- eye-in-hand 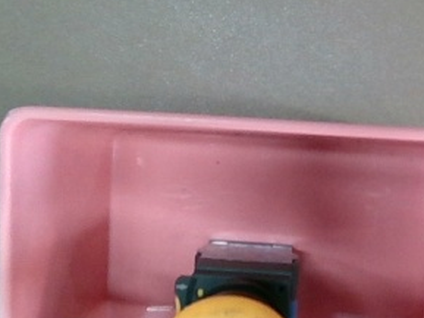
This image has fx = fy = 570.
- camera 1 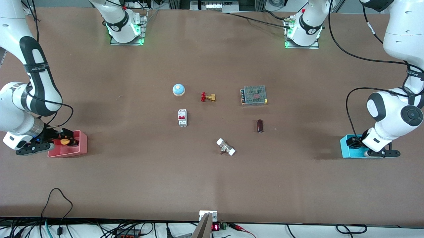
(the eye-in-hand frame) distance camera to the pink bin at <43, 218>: 18.0 centimeters.
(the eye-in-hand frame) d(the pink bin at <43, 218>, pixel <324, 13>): 12.3 centimeters.
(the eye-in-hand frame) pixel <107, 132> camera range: 22.1 centimeters.
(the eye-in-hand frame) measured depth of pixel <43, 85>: 23.1 centimeters.
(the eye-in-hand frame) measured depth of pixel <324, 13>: 21.3 centimeters.
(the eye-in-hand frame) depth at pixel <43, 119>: 16.0 centimeters.
